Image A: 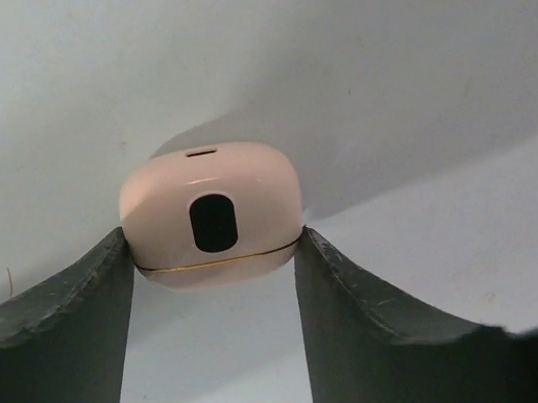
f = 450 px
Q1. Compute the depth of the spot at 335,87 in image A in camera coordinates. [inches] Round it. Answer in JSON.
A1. {"value_in": 5}

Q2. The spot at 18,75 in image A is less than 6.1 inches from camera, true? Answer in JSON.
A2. {"value": true}

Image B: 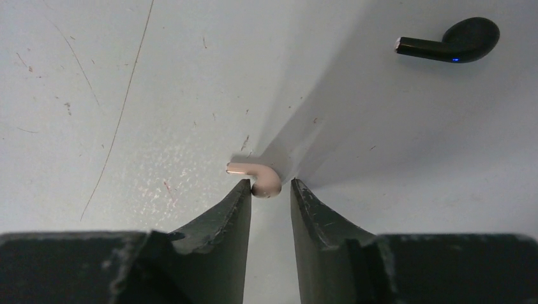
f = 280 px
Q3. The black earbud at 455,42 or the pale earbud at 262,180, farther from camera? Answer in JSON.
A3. {"value": "pale earbud"}

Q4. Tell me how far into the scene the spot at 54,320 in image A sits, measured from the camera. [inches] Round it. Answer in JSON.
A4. {"value_in": 3}

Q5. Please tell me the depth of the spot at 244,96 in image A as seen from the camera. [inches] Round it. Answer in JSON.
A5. {"value_in": 5}

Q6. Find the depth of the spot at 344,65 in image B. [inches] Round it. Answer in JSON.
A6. {"value_in": 5}

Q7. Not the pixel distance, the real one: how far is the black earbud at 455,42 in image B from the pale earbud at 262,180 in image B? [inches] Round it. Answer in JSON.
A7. {"value_in": 4}

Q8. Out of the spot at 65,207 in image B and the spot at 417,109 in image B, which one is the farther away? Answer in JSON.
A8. {"value": "spot at 65,207 in image B"}

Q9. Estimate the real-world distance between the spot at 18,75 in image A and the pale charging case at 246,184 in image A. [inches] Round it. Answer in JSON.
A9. {"value_in": 3}

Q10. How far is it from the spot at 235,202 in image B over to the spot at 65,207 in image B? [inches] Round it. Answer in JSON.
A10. {"value_in": 7}

